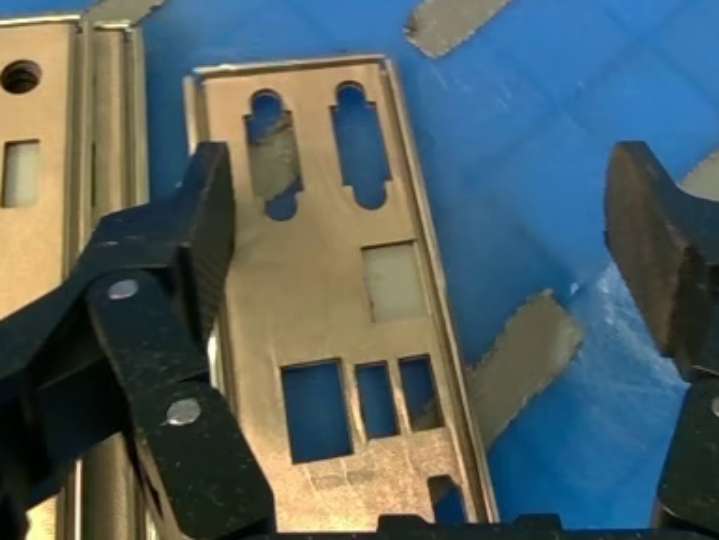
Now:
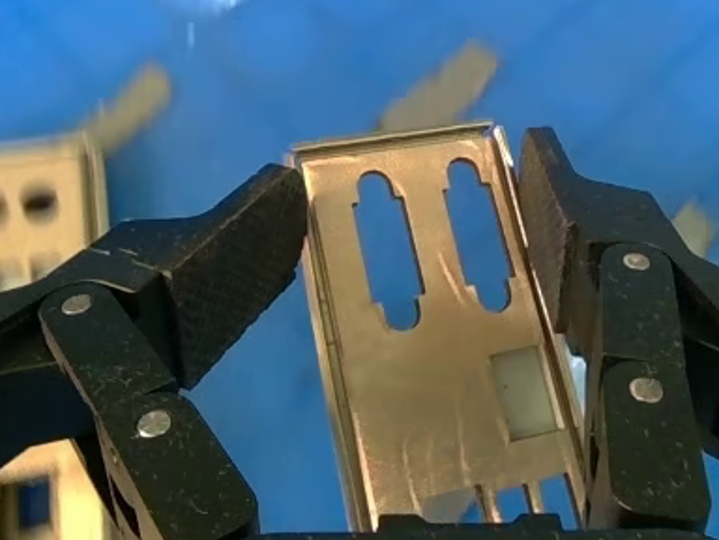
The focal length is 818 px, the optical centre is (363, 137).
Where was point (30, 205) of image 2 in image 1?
[12, 83]
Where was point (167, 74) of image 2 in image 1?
out of view
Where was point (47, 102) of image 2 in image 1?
out of view
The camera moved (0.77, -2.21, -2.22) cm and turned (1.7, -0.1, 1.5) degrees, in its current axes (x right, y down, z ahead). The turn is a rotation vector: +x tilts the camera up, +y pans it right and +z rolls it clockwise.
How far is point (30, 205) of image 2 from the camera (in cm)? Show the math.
Match in image 1: (12, 83)
Lens distortion: small
Corrected for the turn = (12, 83) rotated by (-1.7, 0.1, -1.5) degrees = (13, 117)
Parallax in y = 117 - 205 = -88 px
Pixels from centre = 117 - 137 = -20 px
Depth = (focal length * move down - pixels from centre * move ahead) / parallax = (818 * (-2.21) - (-20) * (-2.22)) / (-88) = (-1807.78 - 44.4) / (-88) = -1852.18 / (-88) = 21.0 cm
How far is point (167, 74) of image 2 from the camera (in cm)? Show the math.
Match in image 1: out of view, so can't triangulate
Estimated depth ≈ 24.9 cm
